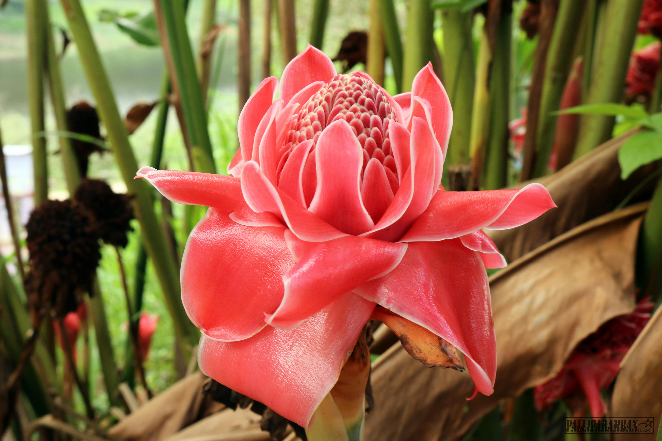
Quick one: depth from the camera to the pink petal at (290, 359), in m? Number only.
0.168
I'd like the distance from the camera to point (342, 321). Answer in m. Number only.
0.171
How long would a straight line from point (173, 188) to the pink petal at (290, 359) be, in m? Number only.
0.065
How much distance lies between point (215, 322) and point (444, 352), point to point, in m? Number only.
0.071
